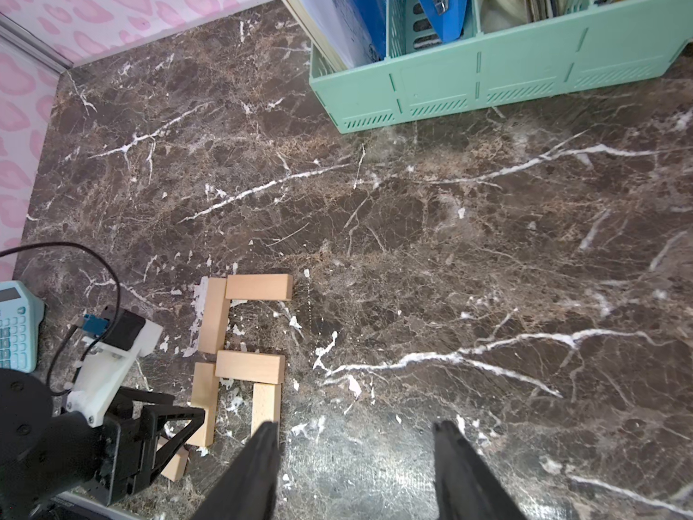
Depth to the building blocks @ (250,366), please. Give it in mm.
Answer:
372
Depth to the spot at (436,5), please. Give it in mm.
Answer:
354
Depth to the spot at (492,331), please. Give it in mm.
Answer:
301
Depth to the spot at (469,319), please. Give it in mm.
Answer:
310
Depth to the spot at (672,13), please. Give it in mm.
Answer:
232
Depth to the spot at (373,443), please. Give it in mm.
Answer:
322
